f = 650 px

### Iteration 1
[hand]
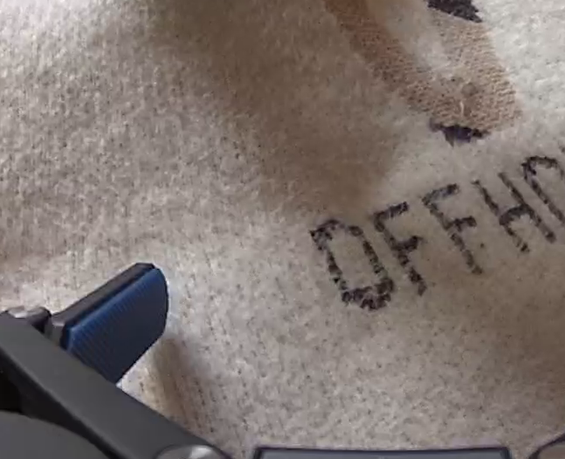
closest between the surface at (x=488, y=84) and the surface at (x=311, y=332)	surface at (x=311, y=332)
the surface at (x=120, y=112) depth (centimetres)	19
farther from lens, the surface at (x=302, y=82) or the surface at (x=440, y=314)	surface at (x=302, y=82)

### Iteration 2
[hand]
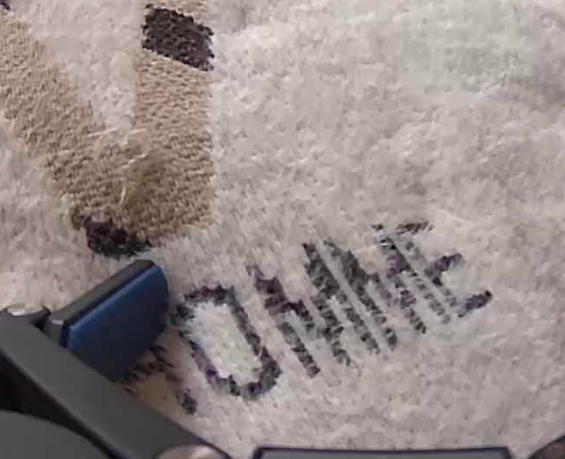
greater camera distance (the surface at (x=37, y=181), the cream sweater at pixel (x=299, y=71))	cream sweater at pixel (x=299, y=71)
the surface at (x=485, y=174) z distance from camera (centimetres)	20
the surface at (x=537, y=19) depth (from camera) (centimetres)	28
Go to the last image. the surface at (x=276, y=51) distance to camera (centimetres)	22
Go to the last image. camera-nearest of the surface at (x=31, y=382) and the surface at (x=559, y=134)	surface at (x=31, y=382)
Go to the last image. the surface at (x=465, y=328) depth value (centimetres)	15
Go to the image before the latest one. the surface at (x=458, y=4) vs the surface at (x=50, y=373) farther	surface at (x=458, y=4)
